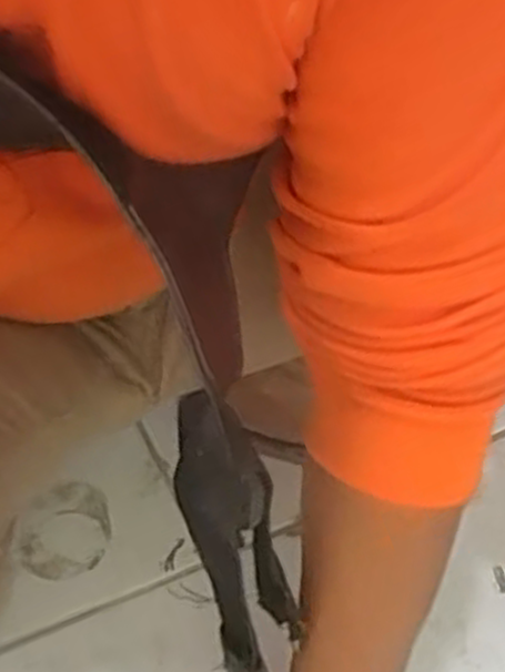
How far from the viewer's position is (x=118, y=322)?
0.489 metres

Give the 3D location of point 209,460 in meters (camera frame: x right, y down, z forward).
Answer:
(-0.015, 0.045, 0.304)

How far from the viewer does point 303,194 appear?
304 millimetres

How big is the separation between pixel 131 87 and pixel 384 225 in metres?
0.091

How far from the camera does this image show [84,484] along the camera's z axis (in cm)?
67.1

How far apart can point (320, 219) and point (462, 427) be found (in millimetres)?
100

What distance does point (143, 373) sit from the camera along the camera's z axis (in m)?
0.505

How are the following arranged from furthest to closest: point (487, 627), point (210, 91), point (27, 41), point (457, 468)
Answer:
point (487, 627)
point (457, 468)
point (210, 91)
point (27, 41)

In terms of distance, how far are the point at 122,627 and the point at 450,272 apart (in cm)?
42.5

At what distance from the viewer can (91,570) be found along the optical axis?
24.96 inches

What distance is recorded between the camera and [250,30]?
9.29 inches

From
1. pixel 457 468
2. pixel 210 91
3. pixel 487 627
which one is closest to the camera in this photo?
pixel 210 91

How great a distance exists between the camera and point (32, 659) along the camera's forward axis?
0.577 meters

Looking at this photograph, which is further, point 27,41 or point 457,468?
point 457,468

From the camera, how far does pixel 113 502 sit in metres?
0.672

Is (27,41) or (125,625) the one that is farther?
(125,625)

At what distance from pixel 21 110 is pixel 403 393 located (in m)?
0.165

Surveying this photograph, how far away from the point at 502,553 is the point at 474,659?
86 mm

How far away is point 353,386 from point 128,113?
5.57 inches

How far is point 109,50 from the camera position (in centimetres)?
23.4

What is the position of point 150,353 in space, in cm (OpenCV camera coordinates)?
(-5.7, 1.2, 50.2)

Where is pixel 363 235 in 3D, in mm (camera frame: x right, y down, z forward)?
(38, -33, 290)
